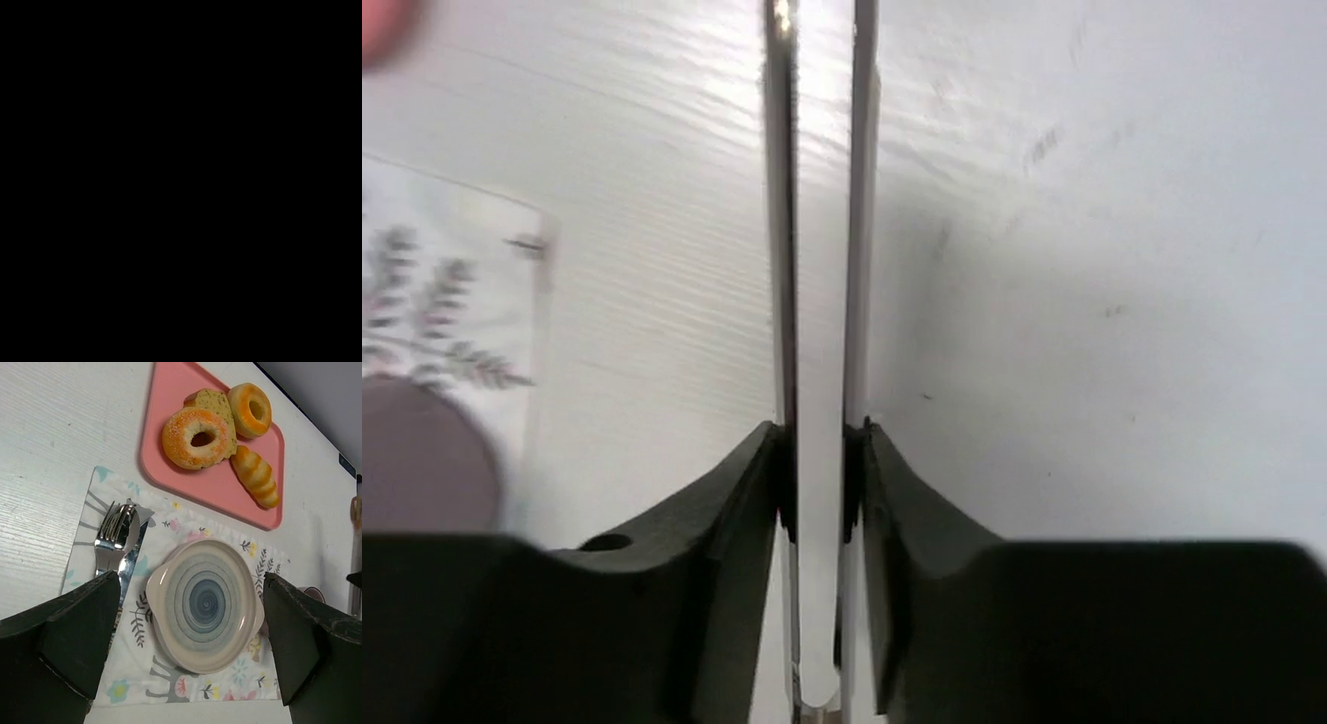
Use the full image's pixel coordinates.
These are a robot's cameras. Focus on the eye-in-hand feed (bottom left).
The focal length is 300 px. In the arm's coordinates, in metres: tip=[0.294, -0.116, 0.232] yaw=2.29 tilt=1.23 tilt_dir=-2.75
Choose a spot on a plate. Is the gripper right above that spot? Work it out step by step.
Plate: pixel (205, 606)
Where the gripper would land: (55, 594)
Gap right in the image ≈ 0.201 m
Gap up in the image ≈ -0.009 m
Image right, in the arm's axes = (cos(yaw), sin(yaw)) = (cos(2.29), sin(2.29)) = (-0.659, 0.752)
Image up, in the arm's axes = (-sin(yaw), cos(yaw)) = (-0.752, -0.659)
Move = gap right × image right + gap up × image up = 0.201 × (-0.659, 0.752) + (-0.009) × (-0.752, -0.659) = (-0.126, 0.157) m
New position = tip + move = (0.294, -0.116) + (-0.126, 0.157) = (0.168, 0.041) m
Distance to move = √((-0.126)² + 0.157²) = 0.201 m
Lined up (within 0.02 m)? 0.201 ≥ 0.02, so no
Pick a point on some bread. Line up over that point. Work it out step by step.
Bread: pixel (256, 474)
Where the gripper would land: (55, 594)
Gap right in the image ≈ 0.282 m
Gap up in the image ≈ 0.209 m
Image right, in the arm's axes = (cos(yaw), sin(yaw)) = (cos(2.29), sin(2.29)) = (-0.659, 0.752)
Image up, in the arm's axes = (-sin(yaw), cos(yaw)) = (-0.752, -0.659)
Move = gap right × image right + gap up × image up = 0.282 × (-0.659, 0.752) + 0.209 × (-0.752, -0.659) = (-0.343, 0.074) m
New position = tip + move = (0.294, -0.116) + (-0.343, 0.074) = (-0.049, -0.042) m
Distance to move = √((-0.343)² + 0.074²) = 0.351 m
Lined up before moving (within 0.02 m)? 0.351 ≥ 0.02, so no
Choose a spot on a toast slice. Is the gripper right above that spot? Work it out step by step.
Toast slice: pixel (210, 401)
Where the gripper would land: (55, 594)
Gap right in the image ≈ 0.183 m
Gap up in the image ≈ 0.301 m
Image right, in the arm's axes = (cos(yaw), sin(yaw)) = (cos(2.29), sin(2.29)) = (-0.659, 0.752)
Image up, in the arm's axes = (-sin(yaw), cos(yaw)) = (-0.752, -0.659)
Move = gap right × image right + gap up × image up = 0.183 × (-0.659, 0.752) + 0.301 × (-0.752, -0.659) = (-0.347, -0.061) m
New position = tip + move = (0.294, -0.116) + (-0.347, -0.061) = (-0.053, -0.177) m
Distance to move = √((-0.347)² + (-0.061)²) = 0.352 m
Lined up (within 0.02 m)? 0.352 ≥ 0.02, so no
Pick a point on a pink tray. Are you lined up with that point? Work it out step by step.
Pink tray: pixel (154, 460)
Where the gripper would land: (55, 594)
Gap right in the image ≈ 0.106 m
Gap up in the image ≈ 0.185 m
Image right, in the arm's axes = (cos(yaw), sin(yaw)) = (cos(2.29), sin(2.29)) = (-0.659, 0.752)
Image up, in the arm's axes = (-sin(yaw), cos(yaw)) = (-0.752, -0.659)
Move = gap right × image right + gap up × image up = 0.106 × (-0.659, 0.752) + 0.185 × (-0.752, -0.659) = (-0.209, -0.042) m
New position = tip + move = (0.294, -0.116) + (-0.209, -0.042) = (0.085, -0.158) m
Distance to move = √((-0.209)² + (-0.042)²) = 0.213 m
Lined up (within 0.02 m)? 0.213 ≥ 0.02, so no
